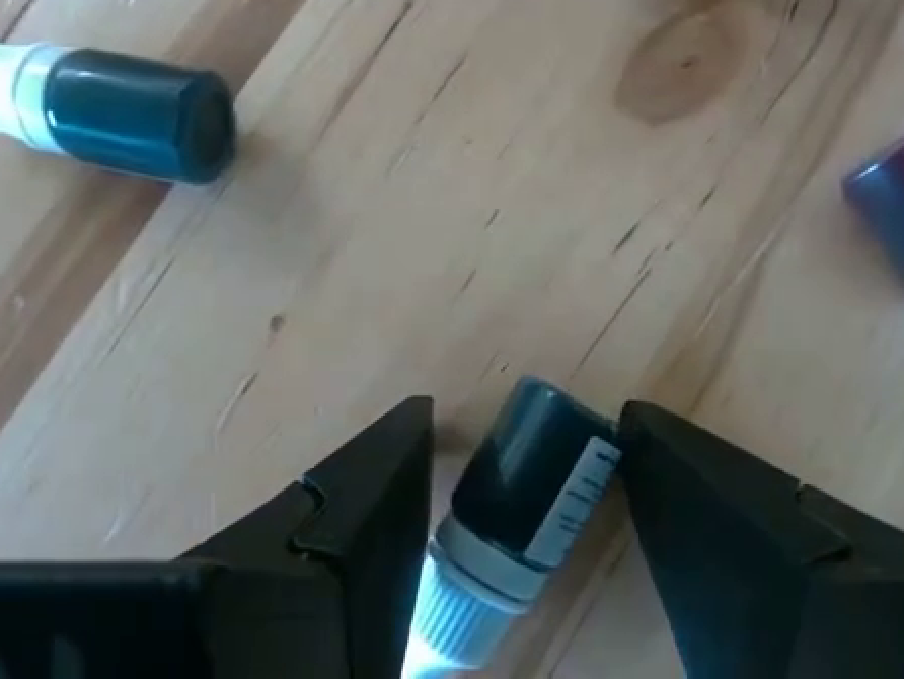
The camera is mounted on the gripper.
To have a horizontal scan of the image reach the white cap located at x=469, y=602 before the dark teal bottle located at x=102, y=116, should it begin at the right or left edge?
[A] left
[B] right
[B] right
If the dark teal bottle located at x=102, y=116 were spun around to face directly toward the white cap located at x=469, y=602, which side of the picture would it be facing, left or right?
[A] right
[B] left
[A] right
